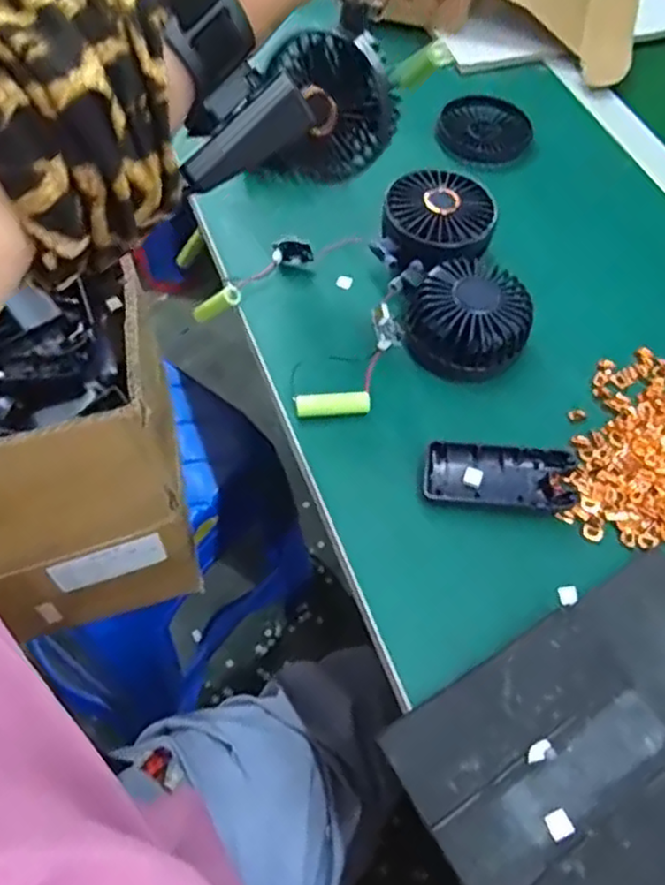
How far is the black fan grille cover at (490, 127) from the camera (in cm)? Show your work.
Endpoints: (435, 133), (533, 133)
Actual size ~ 9.2 cm
Size in the image = 533 - 435 = 98 px
Focal length ~ 690 px
Depth = focal length * actual size / size in the image = 690 * 9.2 / 98 = 64.8 cm
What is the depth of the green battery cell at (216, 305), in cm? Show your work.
Endpoints: (195, 320), (239, 290)
Actual size ~ 4.2 cm
Size in the image = sqrt((239 - 195)**2 + (320 - 290)**2) = 53 px
Depth = focal length * actual size / size in the image = 690 * 4.2 / 53 = 54.7 cm
